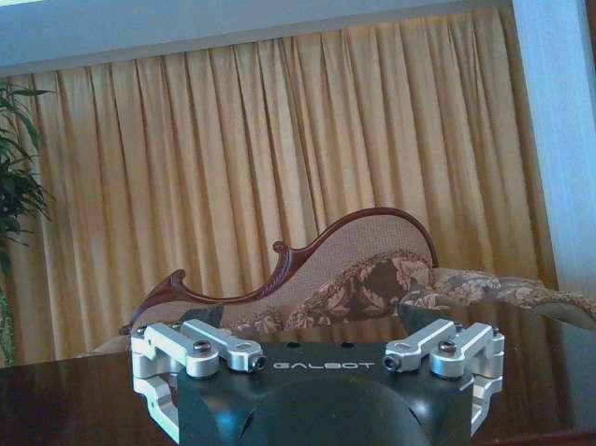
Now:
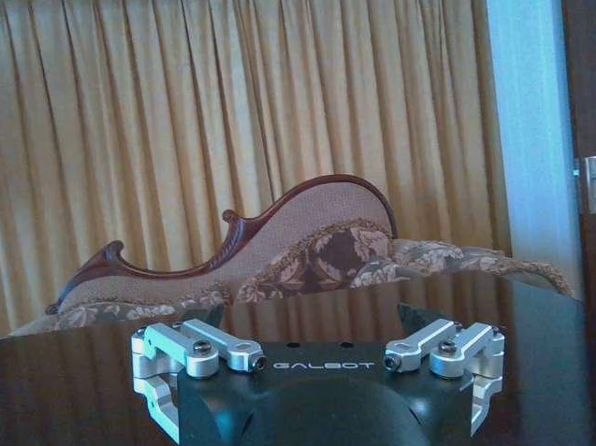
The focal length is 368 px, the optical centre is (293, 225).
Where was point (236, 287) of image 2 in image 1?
[286, 313]
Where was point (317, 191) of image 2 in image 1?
[360, 223]
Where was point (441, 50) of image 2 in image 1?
[476, 85]
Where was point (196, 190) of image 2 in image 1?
[247, 222]
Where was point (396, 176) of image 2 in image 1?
[436, 206]
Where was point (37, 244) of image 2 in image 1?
[109, 272]
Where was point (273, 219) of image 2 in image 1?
[319, 249]
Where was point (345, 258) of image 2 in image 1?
[388, 287]
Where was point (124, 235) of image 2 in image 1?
[184, 264]
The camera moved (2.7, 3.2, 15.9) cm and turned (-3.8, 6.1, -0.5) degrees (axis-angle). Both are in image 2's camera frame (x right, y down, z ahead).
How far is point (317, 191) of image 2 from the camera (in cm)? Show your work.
Same point in image 1: (360, 223)
Lens distortion: small
Corrected for the turn = (360, 223) rotated by (3.8, -6.1, 0.5) degrees = (320, 199)
Shift in y = 199 - 191 = 8 px, too small to triangulate
Depth by eye ≈ 179.1 cm
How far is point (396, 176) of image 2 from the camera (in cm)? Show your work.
Same point in image 1: (436, 206)
Lens distortion: small
Corrected for the turn = (436, 206) rotated by (3.8, -6.1, 0.5) degrees = (393, 184)
Shift in y = 184 - 176 = 8 px, too small to triangulate
Depth by eye ≈ 239.7 cm
